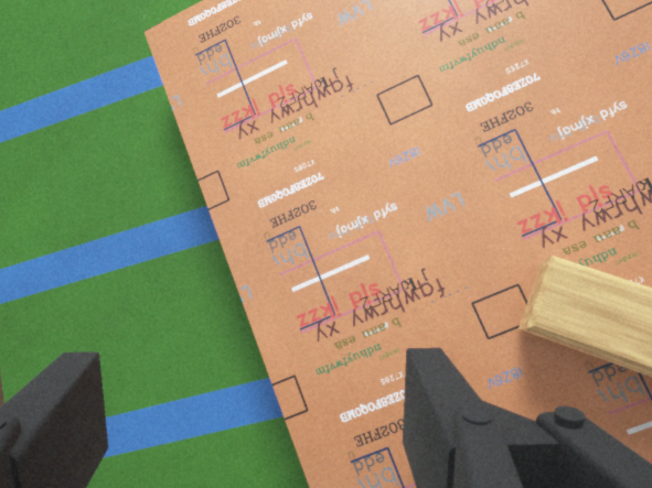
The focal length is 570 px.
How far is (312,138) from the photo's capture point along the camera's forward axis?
16.3 centimetres

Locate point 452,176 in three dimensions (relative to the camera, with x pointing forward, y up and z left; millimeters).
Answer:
(153, 18, -34)

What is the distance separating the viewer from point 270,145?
0.543ft

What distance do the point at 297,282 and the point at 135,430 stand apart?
3.08 inches

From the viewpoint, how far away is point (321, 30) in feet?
0.549

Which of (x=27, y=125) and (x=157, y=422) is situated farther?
(x=27, y=125)

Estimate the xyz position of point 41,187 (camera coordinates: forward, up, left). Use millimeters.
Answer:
(205, 20, 103)

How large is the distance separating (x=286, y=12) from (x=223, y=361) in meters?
0.110

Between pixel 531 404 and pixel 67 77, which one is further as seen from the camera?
pixel 67 77

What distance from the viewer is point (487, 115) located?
153 mm

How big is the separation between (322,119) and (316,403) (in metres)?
0.079

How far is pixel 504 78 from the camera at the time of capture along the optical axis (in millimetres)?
154

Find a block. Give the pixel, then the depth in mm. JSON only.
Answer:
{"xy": [604, 317], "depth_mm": 124}

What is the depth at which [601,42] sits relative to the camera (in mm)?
150

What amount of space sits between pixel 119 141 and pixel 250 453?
116mm

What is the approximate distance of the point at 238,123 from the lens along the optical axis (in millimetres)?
169

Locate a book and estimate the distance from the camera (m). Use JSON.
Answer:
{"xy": [429, 194], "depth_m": 0.154}

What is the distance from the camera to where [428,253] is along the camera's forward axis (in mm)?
151
